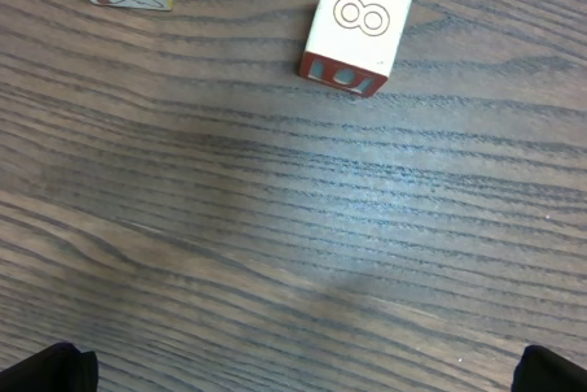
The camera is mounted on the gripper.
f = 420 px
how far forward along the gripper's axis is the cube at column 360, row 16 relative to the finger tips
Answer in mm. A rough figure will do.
Roughly 87 mm

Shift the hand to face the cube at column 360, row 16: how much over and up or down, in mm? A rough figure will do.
25 mm right, 72 mm up

